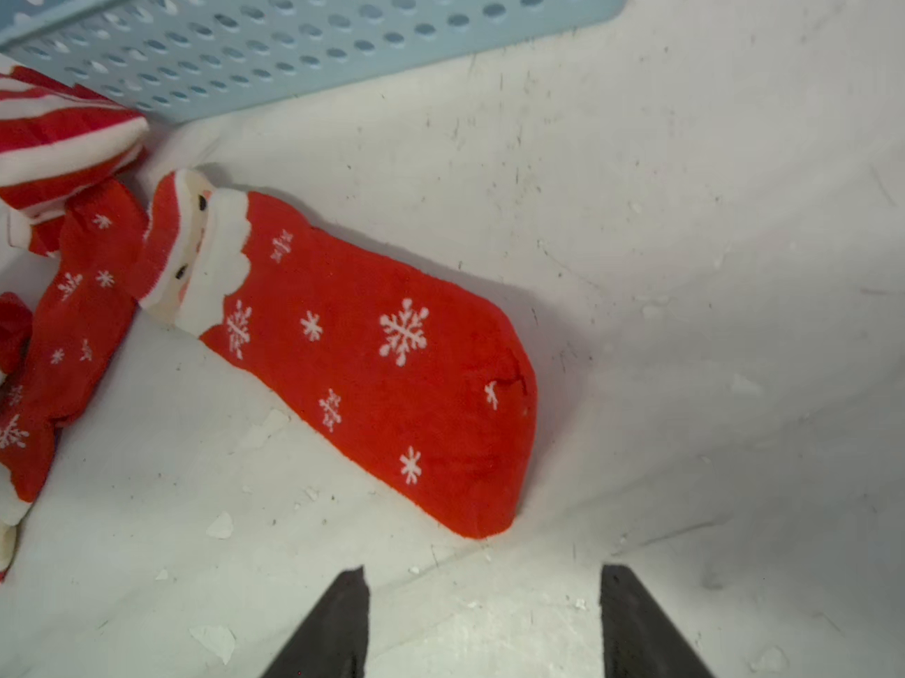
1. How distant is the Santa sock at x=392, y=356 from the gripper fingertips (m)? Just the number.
0.111
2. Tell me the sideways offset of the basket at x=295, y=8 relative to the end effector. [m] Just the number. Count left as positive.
0.073
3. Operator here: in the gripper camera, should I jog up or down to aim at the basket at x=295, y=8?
up
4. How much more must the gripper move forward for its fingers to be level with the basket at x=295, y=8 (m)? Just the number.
0.150
